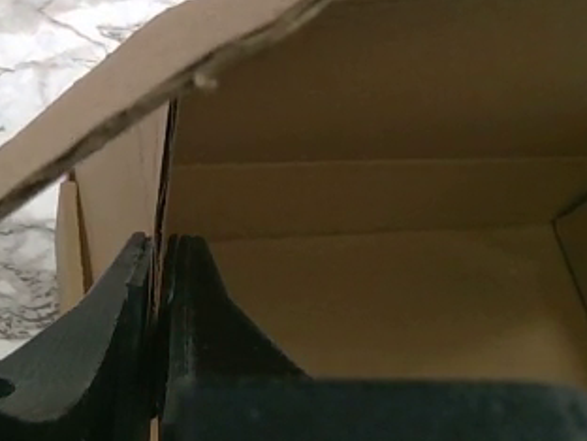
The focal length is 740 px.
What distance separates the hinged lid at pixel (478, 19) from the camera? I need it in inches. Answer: The hinged lid at pixel (478, 19) sits about 6.3in away.
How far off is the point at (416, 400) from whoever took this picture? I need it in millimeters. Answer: Maybe 35mm.
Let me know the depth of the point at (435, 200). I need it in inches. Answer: Close to 12.8in.
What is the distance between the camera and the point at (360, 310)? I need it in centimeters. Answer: I'd estimate 33.9cm.
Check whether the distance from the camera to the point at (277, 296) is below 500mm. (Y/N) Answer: Y
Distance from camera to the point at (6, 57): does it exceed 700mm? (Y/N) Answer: N
